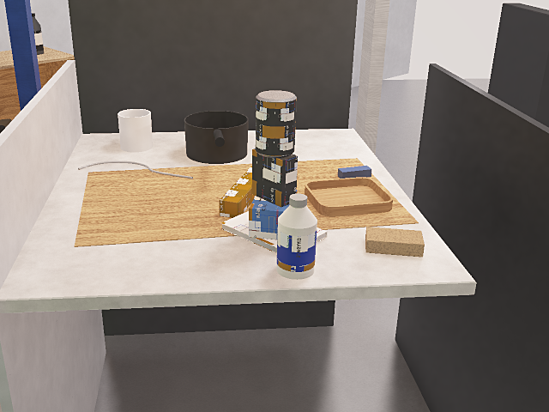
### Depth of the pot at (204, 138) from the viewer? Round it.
around 1.6 metres

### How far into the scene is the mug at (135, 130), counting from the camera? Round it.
around 1.7 metres

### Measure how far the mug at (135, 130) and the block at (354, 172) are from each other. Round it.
around 0.6 metres

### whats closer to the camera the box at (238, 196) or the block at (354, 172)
the box

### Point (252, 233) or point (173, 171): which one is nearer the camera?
point (252, 233)

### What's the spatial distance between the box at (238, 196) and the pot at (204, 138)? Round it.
around 0.3 metres

